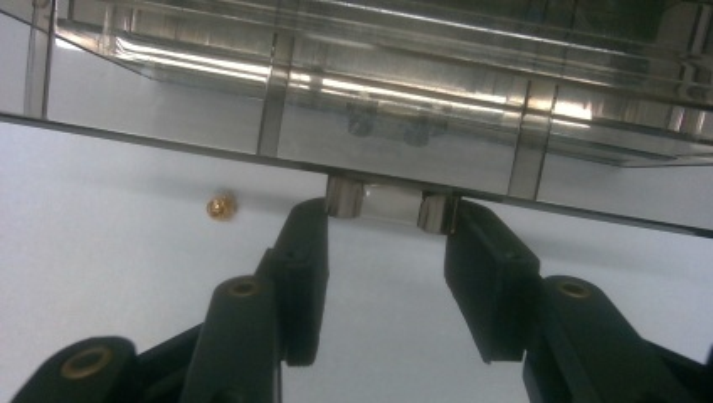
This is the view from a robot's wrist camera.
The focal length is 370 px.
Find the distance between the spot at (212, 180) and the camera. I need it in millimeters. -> 188 mm
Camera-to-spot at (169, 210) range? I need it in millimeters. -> 190 mm
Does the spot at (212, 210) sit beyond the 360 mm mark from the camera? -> No
